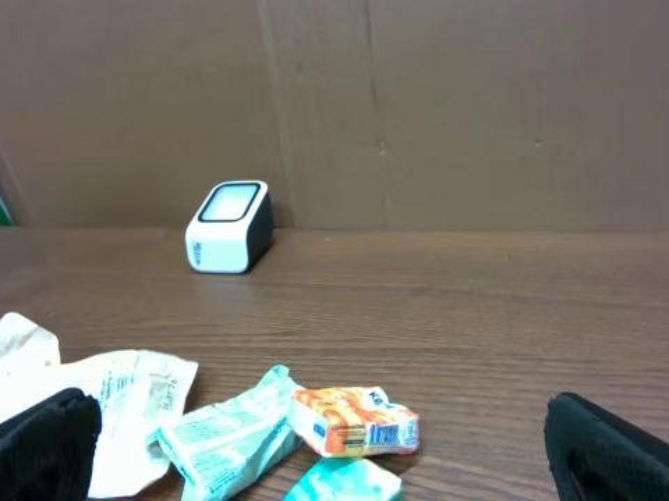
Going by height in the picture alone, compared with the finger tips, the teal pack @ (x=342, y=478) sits lower.
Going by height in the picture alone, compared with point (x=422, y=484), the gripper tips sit higher.
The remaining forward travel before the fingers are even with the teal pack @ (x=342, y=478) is 11.1 cm.
